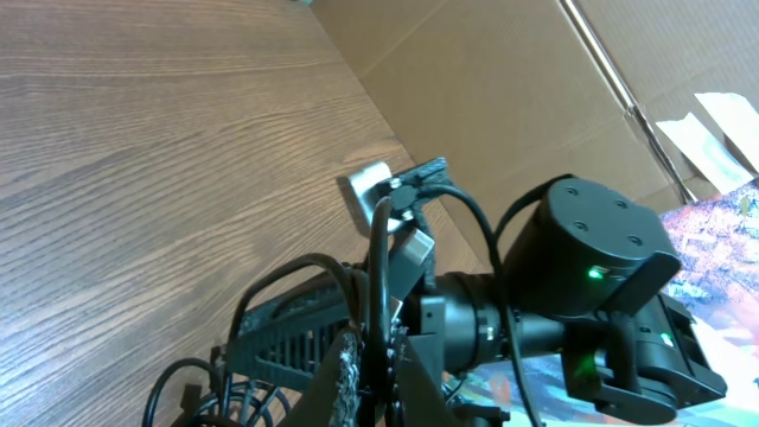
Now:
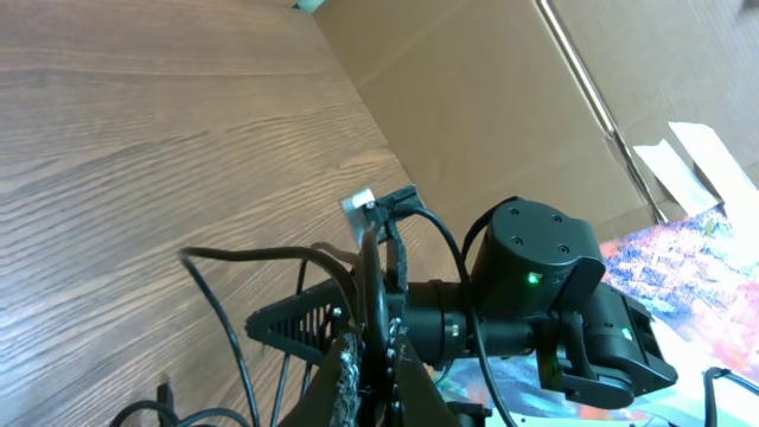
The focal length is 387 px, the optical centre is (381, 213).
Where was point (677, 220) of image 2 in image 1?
[708, 198]
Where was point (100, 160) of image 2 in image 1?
[85, 168]
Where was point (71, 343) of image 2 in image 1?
[58, 360]
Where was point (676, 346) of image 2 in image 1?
[713, 345]
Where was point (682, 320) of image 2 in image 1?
[717, 306]
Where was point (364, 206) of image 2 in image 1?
moved
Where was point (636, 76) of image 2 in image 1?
[656, 45]
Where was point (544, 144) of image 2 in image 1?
[559, 125]
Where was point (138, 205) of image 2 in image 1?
[127, 213]
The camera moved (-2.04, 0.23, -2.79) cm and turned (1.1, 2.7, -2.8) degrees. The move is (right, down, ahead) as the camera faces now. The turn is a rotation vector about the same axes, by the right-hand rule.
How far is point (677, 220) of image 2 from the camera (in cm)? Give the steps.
Same point in image 1: (708, 198)
Lens distortion: small
Corrected for the turn = (708, 198) rotated by (-1.1, -2.7, 2.8) degrees = (678, 221)
Disparity in x = 678 - 677 = 1 px, too small to triangulate
Depth ≈ 78.7 cm
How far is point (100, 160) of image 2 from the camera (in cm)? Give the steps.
Same point in image 1: (85, 168)
Lens distortion: small
Corrected for the turn = (85, 168) rotated by (-1.1, -2.7, 2.8) degrees = (58, 159)
Disparity in x = 58 - 100 = -42 px
Pixels from centre = 58 - 381 = -323 px
Depth = (focal length × move right - pixels from centre × move ahead) / disparity = (387 × (-2.04) - (-323) × (-2.79)) / (-42) = (-789.48 - 901.17) / (-42) = -1690.65 / (-42) = 40.3 cm
